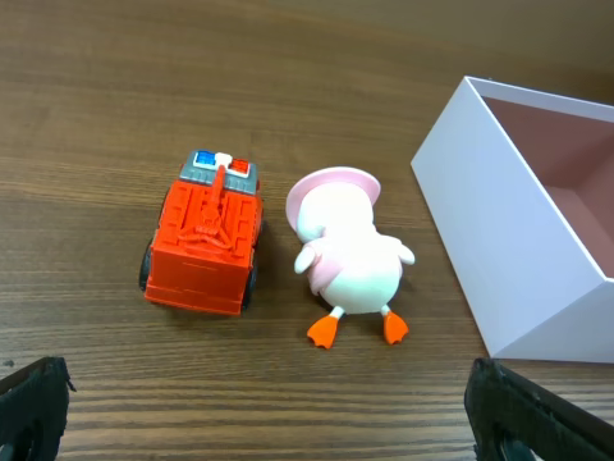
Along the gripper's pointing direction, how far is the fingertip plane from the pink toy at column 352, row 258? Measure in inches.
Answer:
5.3
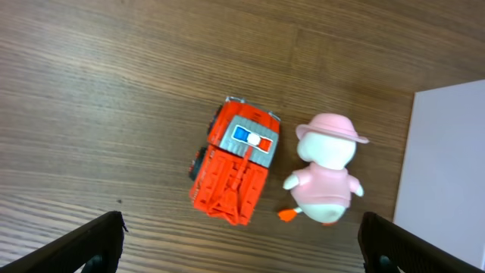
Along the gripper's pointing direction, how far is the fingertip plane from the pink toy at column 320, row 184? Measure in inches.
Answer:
4.3
